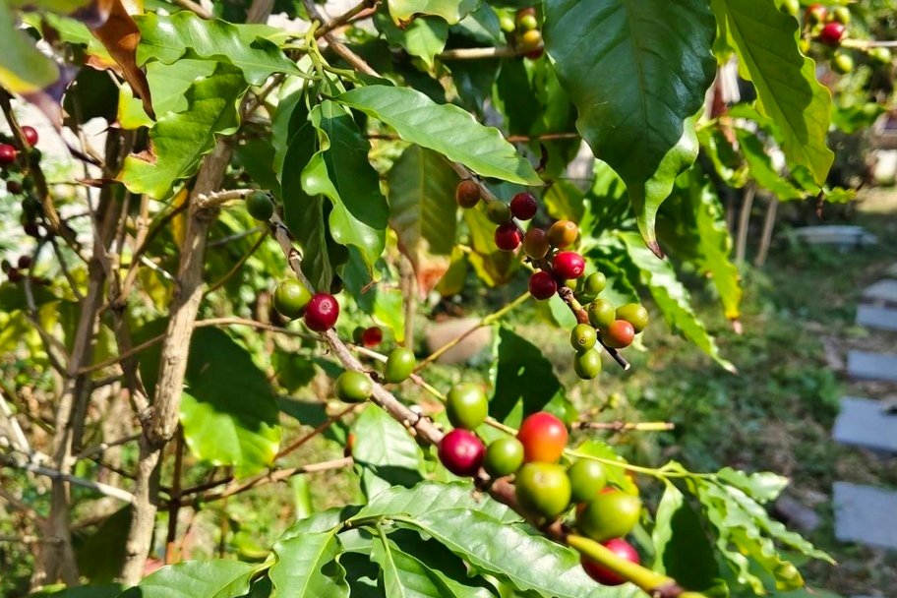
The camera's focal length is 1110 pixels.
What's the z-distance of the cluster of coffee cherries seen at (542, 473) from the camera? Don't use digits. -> thirty-six centimetres
